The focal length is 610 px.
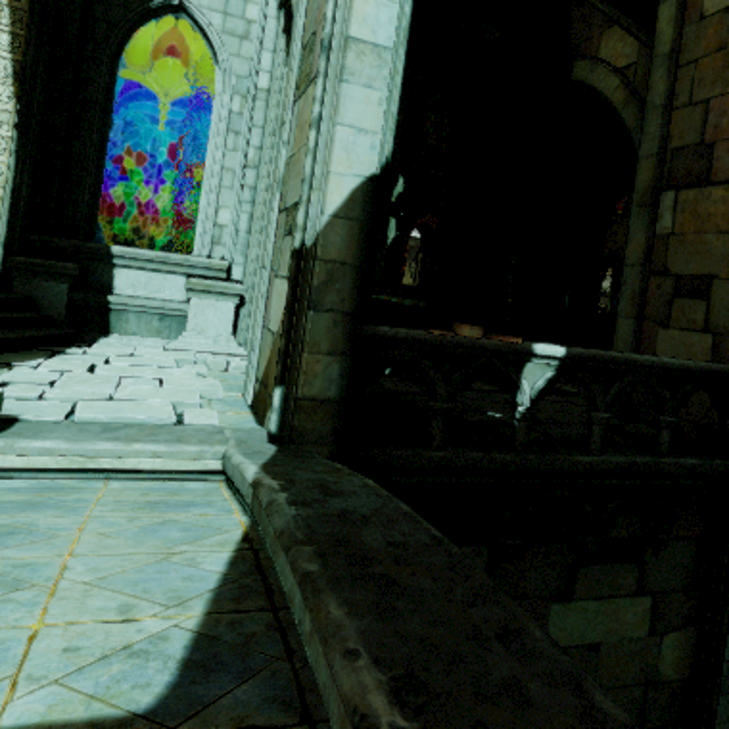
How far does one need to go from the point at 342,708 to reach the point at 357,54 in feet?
17.3

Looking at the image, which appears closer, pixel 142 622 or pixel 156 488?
pixel 142 622

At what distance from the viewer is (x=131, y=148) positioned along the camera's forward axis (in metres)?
18.0

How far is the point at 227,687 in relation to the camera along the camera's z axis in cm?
237

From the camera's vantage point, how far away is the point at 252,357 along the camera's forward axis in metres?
7.91

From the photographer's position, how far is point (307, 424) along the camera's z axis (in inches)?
234

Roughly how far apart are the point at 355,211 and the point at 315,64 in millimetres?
1833

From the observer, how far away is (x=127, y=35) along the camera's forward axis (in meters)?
10.4

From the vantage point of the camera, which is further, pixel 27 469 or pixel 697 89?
pixel 697 89

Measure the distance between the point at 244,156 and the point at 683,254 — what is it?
25.0 ft

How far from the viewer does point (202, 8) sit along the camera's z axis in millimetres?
10519

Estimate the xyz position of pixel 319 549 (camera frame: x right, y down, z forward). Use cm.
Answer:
(-18, 77, 278)

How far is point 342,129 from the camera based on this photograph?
18.2 ft

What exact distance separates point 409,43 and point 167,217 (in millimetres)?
10041

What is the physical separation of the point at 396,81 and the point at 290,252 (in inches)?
80.2

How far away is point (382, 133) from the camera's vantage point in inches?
225

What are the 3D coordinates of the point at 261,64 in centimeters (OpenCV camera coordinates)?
(-185, -550, 1080)

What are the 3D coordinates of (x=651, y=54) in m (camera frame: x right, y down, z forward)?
(4.80, -5.20, 9.29)

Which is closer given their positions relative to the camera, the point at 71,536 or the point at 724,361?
the point at 71,536

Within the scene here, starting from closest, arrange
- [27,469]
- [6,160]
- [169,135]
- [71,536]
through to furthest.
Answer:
[71,536]
[27,469]
[6,160]
[169,135]

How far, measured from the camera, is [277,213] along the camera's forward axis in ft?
24.7

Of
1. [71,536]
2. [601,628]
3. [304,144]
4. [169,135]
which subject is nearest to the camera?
[71,536]

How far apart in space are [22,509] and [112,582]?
1581 millimetres
